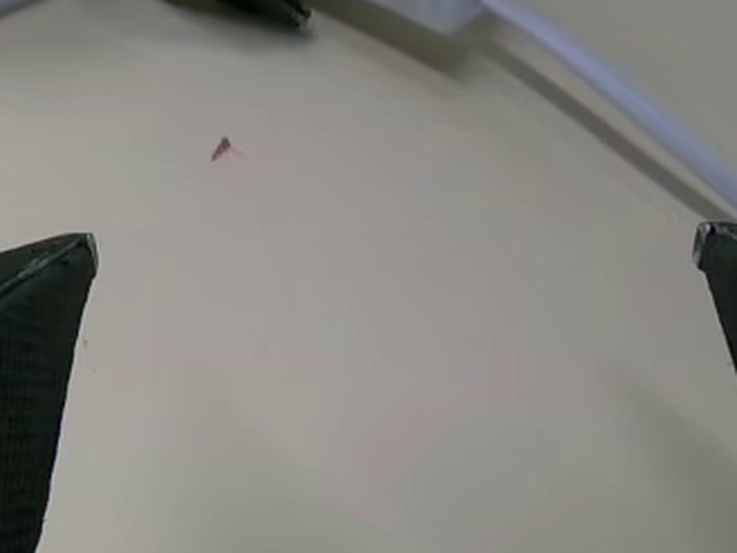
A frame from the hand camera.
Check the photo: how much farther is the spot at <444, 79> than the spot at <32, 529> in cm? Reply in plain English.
The spot at <444, 79> is farther by 13.5 centimetres.
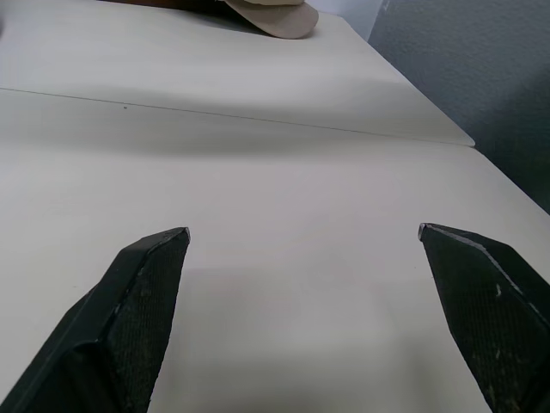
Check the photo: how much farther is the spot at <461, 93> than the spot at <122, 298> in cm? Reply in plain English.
The spot at <461, 93> is farther by 47.5 centimetres.
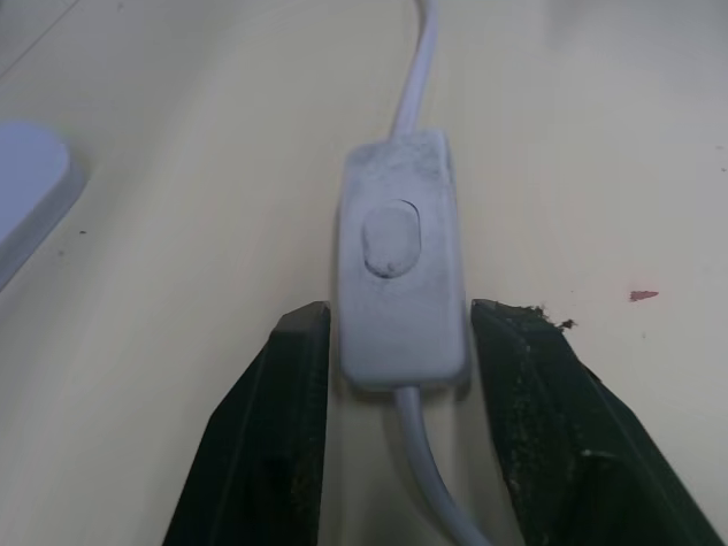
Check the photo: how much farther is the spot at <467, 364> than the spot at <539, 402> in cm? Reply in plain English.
The spot at <467, 364> is farther by 2.5 centimetres.
